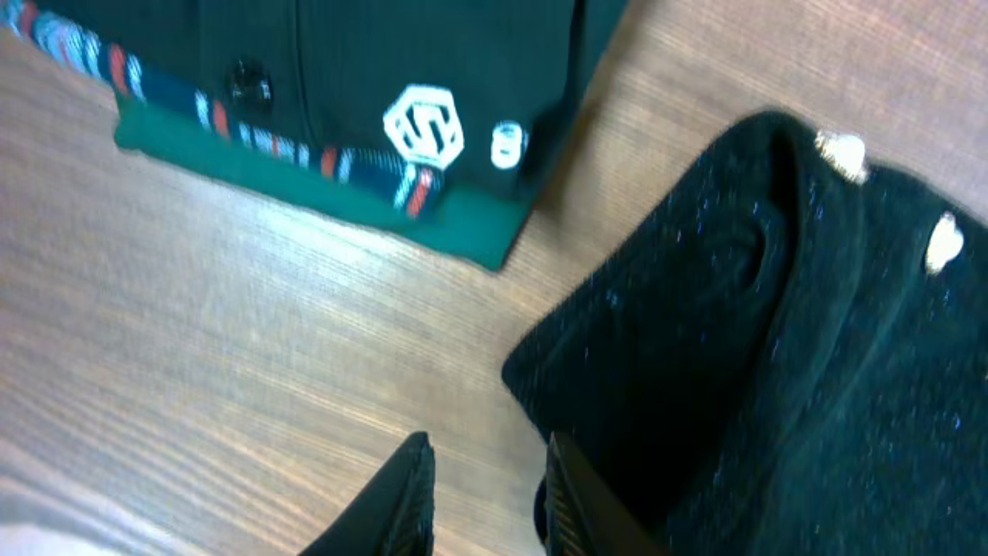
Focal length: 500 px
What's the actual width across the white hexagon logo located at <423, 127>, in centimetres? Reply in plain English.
To grasp the white hexagon logo located at <423, 127>, the gripper must open about 2.2 cm.
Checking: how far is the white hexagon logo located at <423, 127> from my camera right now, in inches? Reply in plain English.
From where the picture was taken, the white hexagon logo located at <423, 127> is about 5.4 in away.
